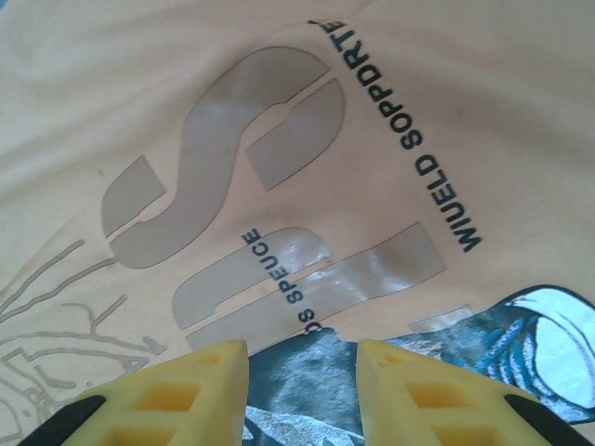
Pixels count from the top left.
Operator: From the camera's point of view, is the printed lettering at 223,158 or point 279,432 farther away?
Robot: point 279,432
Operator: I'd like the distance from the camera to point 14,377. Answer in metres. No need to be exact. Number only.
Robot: 0.17
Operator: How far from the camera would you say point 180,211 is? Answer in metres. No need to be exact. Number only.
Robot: 0.13
